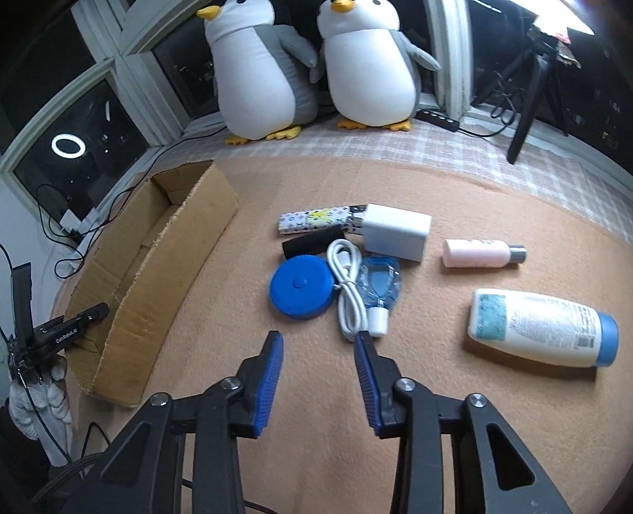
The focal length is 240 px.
From the viewpoint of this photo, the round blue disc at (x=301, y=286) is 17.6cm away.
A straight line from pixel (x=207, y=344) to the felt-covered desk at (x=488, y=379) would be 21.5cm long.
The depth of pixel (x=290, y=214) exceeds that of pixel (x=410, y=355) by 7.7cm.
The estimated distance from pixel (x=410, y=355) to pixel (x=491, y=361) is 5.9cm.
From where the picture was taken, the felt-covered desk at (x=488, y=379) is about 12.0cm away.
